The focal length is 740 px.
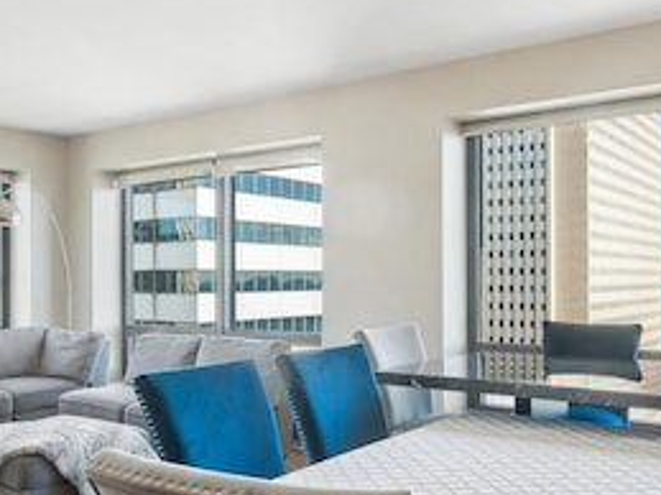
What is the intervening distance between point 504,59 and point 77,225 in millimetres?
4166

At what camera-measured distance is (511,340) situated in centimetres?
473

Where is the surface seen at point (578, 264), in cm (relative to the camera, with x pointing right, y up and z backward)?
(149, -11, -450)

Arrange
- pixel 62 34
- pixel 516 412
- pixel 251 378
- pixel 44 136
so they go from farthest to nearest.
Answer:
pixel 44 136
pixel 62 34
pixel 516 412
pixel 251 378

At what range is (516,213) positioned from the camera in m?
4.77

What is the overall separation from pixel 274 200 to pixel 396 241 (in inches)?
57.6

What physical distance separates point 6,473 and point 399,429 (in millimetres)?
1855

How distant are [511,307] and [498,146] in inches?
41.0

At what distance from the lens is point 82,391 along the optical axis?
200 inches

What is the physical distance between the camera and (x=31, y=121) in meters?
6.10

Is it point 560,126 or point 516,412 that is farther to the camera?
point 560,126

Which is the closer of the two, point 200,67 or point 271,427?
point 271,427

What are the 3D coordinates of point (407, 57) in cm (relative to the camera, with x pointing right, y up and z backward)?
(46, 115, -452)

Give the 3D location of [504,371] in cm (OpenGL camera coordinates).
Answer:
(71, -52, -306)

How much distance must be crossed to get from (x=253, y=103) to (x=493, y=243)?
2.10 metres

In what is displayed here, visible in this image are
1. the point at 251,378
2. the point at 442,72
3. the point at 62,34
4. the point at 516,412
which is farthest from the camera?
the point at 442,72

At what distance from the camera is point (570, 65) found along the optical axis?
165 inches

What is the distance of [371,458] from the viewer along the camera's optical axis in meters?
2.12

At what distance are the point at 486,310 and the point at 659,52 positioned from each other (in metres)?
1.83

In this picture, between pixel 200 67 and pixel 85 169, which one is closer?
pixel 200 67

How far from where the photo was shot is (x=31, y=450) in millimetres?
3368

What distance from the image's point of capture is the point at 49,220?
6.65m

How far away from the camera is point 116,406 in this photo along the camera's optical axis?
15.7 ft
